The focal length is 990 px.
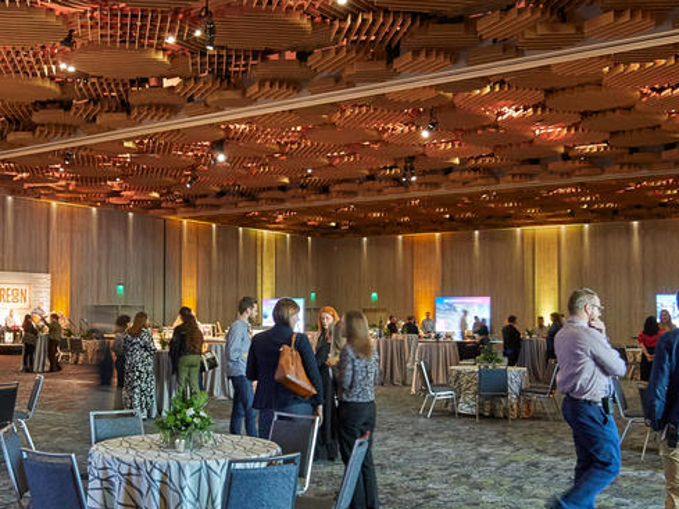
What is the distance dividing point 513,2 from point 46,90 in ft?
20.4

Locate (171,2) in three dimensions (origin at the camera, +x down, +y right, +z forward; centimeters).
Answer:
(-232, -154, 893)

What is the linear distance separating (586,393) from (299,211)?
2288 centimetres

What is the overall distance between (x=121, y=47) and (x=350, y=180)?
1413cm

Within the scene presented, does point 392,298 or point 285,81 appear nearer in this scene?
point 285,81

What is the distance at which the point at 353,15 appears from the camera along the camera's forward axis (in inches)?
396

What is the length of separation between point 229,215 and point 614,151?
14.4m

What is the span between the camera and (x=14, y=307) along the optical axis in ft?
85.5

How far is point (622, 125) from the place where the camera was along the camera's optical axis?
15.4 metres

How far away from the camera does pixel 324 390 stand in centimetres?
848

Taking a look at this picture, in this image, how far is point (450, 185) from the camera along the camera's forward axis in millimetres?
23552

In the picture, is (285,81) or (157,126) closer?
(285,81)

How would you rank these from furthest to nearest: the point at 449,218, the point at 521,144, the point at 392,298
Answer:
1. the point at 392,298
2. the point at 449,218
3. the point at 521,144

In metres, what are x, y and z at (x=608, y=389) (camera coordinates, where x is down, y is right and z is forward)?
(0.85, 1.70, 6.46)

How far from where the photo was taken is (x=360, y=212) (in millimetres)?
29622

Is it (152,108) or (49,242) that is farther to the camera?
(49,242)

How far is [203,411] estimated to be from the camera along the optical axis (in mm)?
5500

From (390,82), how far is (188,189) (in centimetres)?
1310

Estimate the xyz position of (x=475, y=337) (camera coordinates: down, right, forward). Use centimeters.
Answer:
(160, 262, 1956)

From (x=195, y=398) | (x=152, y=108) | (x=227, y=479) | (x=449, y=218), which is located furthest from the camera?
(x=449, y=218)

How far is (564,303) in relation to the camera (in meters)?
32.6

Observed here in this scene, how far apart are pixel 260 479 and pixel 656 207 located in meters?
24.9

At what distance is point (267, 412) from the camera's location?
25.0 ft
